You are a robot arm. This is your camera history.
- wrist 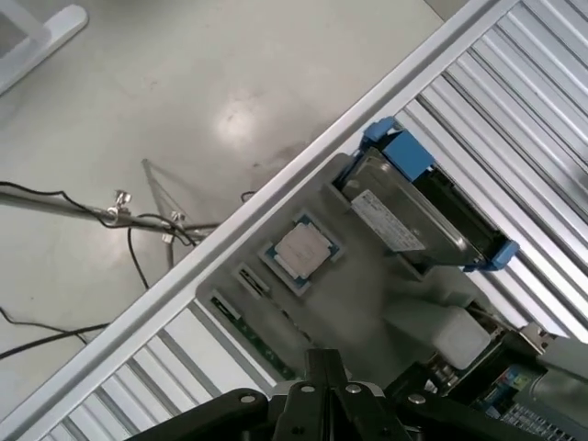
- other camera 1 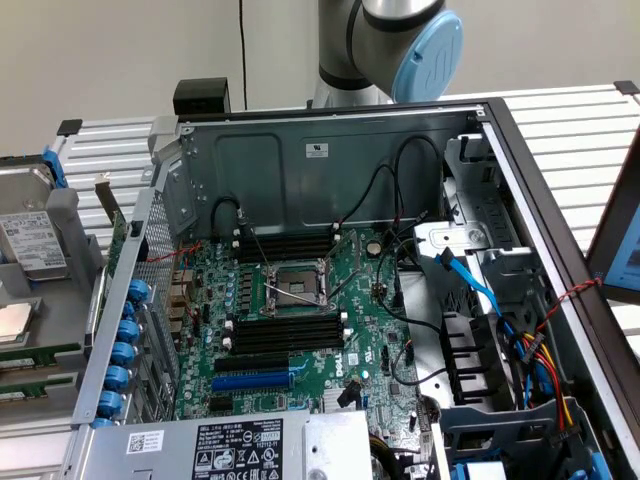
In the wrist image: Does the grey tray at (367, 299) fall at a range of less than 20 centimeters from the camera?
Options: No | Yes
No
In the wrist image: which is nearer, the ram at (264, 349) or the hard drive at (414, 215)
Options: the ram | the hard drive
the hard drive
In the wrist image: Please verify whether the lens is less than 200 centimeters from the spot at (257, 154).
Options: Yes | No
Yes
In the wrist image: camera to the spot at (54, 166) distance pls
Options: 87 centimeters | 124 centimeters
124 centimeters
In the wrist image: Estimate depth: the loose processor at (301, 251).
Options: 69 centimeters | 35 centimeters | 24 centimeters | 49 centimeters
35 centimeters
